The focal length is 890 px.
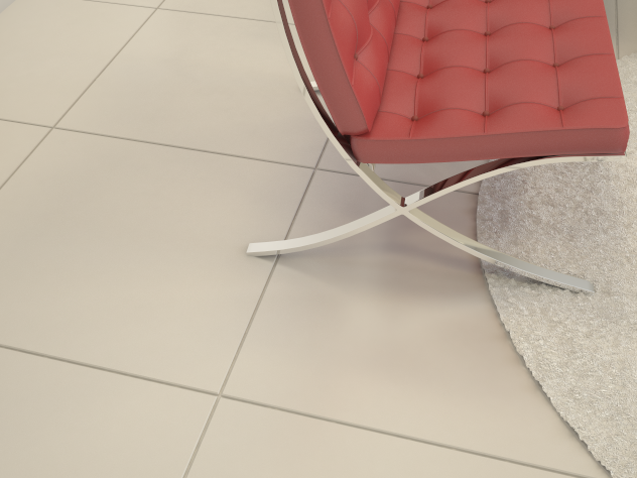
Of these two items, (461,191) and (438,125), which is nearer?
(438,125)

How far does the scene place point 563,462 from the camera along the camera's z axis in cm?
153

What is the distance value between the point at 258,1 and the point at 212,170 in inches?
35.8

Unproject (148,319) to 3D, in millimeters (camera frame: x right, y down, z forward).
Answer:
(-333, 156, 1758)

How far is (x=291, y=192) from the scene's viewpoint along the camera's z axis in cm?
206

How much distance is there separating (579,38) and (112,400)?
115 cm

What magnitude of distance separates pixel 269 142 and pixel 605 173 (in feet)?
2.63

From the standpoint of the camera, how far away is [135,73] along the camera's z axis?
8.09 ft

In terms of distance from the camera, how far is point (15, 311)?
1.77 meters

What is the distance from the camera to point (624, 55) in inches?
100

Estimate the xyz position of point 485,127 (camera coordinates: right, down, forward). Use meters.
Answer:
(0.30, -0.20, 1.63)

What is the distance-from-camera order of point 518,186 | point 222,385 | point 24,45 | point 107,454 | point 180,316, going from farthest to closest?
point 24,45, point 518,186, point 180,316, point 222,385, point 107,454

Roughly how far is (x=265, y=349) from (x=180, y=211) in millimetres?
455

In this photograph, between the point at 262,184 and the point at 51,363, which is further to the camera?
the point at 262,184

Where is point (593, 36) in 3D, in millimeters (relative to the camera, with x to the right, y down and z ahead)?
(558, -411, 1810)

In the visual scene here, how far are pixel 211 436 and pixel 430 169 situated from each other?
88cm

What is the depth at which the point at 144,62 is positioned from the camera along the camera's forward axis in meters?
2.51

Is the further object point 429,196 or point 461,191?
point 461,191

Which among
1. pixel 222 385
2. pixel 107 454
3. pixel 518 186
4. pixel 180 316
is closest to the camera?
pixel 107 454

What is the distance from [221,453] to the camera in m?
1.53

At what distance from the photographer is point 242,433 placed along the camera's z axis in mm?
1563

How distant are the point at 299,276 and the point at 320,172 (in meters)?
0.36

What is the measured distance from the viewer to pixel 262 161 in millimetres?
2150
